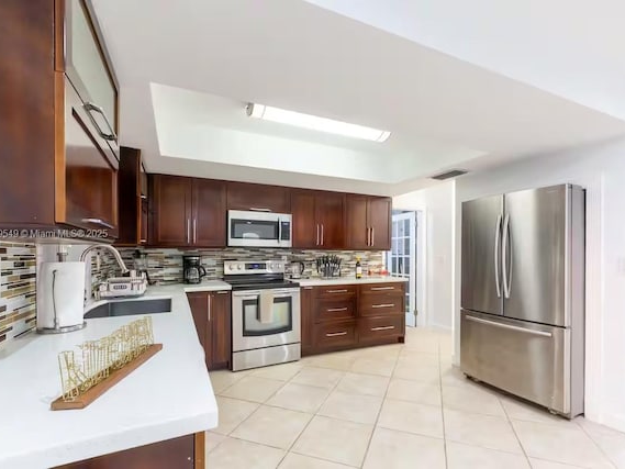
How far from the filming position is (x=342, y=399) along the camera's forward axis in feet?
9.17

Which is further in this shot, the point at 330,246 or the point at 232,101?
the point at 330,246

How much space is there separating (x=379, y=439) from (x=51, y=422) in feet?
6.49

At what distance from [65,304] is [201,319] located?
1.86 meters

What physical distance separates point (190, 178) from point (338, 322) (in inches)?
91.1

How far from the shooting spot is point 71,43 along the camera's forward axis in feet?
2.93

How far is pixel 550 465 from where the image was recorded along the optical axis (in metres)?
1.91

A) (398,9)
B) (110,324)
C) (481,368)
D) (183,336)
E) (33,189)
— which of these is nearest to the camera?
(33,189)

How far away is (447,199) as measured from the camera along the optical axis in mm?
5129

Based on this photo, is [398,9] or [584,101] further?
[584,101]

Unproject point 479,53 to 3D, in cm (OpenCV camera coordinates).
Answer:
(70, -76, 142)

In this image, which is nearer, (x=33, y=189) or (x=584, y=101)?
(x=33, y=189)

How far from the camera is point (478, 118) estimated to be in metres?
1.98

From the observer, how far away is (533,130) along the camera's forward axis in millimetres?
2163

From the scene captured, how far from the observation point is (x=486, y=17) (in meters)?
1.43

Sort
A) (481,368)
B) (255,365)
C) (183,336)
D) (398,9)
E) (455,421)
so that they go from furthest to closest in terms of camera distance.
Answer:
(255,365) → (481,368) → (455,421) → (183,336) → (398,9)

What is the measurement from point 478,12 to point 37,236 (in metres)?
1.79

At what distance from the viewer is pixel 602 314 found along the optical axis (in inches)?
93.7

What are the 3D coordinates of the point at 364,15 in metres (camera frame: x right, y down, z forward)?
(0.18, -0.74, 1.16)

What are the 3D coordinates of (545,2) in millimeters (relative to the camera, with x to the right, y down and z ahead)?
(996, -991, 1442)

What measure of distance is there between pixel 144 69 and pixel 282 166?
6.17ft

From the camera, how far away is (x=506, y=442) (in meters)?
2.15

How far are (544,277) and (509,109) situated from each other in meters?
1.34
